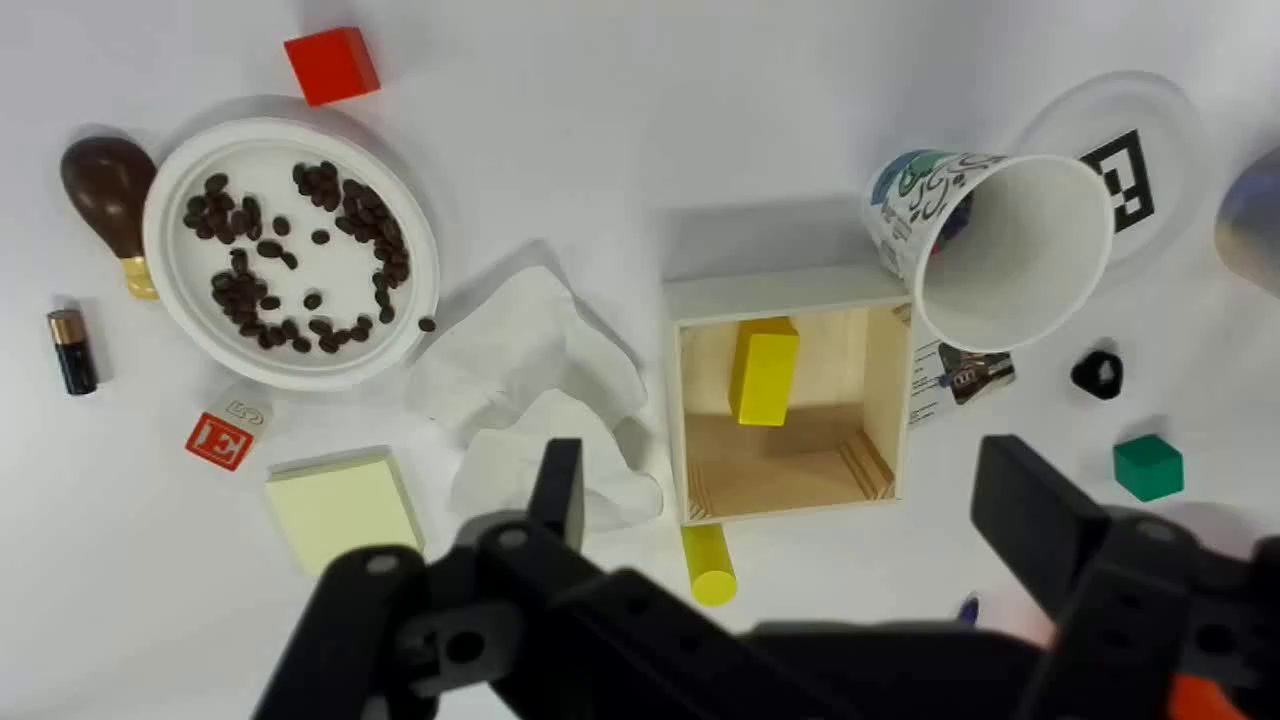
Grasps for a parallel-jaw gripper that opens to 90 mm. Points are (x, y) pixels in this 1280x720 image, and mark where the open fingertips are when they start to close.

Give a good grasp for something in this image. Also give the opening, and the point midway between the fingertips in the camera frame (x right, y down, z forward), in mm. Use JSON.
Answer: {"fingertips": [[191, 402], [274, 446]], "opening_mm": 53, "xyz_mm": [-252, 38, 450]}

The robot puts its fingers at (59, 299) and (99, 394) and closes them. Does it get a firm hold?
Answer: Yes

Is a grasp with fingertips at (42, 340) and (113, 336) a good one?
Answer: Yes

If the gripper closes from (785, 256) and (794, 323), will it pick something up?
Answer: Yes

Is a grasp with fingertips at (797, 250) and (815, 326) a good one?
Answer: Yes

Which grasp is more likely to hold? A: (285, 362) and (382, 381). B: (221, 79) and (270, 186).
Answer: B

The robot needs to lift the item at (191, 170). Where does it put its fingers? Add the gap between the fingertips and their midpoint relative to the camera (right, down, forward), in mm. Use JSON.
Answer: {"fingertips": [[260, 83], [307, 233]], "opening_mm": 78, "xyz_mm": [-191, -107, 389]}

